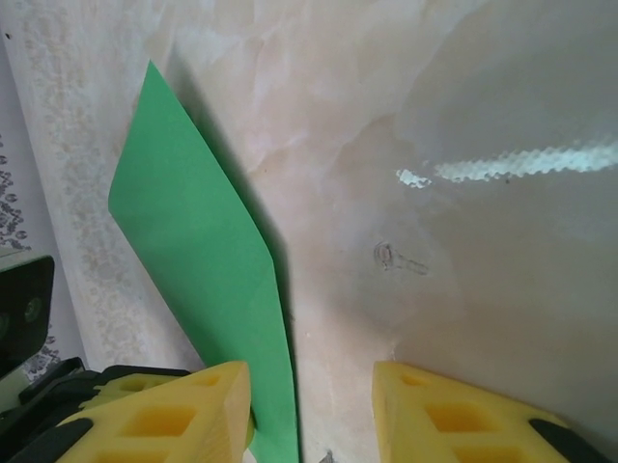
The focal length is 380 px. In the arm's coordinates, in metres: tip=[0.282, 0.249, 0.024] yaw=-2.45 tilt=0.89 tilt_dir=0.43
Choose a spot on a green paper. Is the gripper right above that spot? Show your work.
Green paper: at (177, 207)
Where the gripper would land: (354, 357)
Gap right in the picture ≈ -0.089 m
Gap up in the picture ≈ 0.031 m
Picture right, in the arm's axes = (cos(yaw), sin(yaw)) = (cos(-2.45), sin(-2.45)) = (-0.770, -0.638)
Picture up, in the arm's axes = (-sin(yaw), cos(yaw)) = (0.638, -0.770)
Move = gap right × picture right + gap up × picture up = -0.089 × (-0.770, -0.638) + 0.031 × (0.638, -0.770) = (0.088, 0.033) m
Goal = tip + move = (0.282, 0.249) + (0.088, 0.033) = (0.370, 0.282) m
Distance to move = √(0.088² + 0.033²) = 0.094 m
Lined up (within 0.02 m)? 0.094 ≥ 0.02, so no
